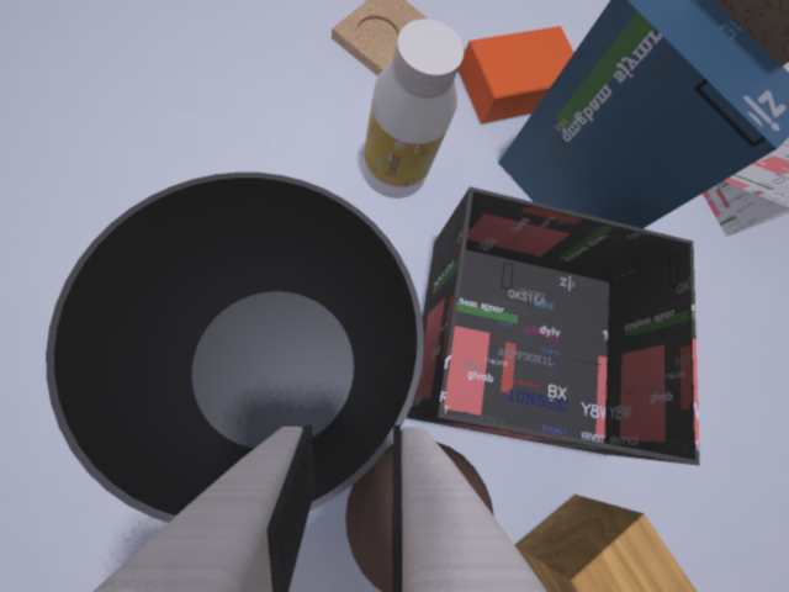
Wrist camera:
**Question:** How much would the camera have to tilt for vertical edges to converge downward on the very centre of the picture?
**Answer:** 18°.

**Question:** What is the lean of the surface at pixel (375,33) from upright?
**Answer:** 90°.

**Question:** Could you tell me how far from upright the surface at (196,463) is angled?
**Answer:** 11°.

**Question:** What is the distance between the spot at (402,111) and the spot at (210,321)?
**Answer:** 15.0 cm.

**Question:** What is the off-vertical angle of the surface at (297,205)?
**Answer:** 2°.

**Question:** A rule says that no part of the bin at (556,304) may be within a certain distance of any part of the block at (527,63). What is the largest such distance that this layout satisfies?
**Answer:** 9.5 cm.

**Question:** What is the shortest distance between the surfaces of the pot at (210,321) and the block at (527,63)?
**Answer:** 15.8 cm.

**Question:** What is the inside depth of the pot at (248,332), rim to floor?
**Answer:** 10.0 cm.

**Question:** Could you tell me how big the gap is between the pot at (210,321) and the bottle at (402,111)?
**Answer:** 6.6 cm.

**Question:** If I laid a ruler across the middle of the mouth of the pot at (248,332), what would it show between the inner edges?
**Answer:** 11.7 cm.

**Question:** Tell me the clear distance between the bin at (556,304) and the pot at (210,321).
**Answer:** 1.7 cm.

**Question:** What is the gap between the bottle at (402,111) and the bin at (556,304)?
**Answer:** 3.4 cm.

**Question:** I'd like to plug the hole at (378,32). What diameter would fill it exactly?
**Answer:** 3.0 cm.

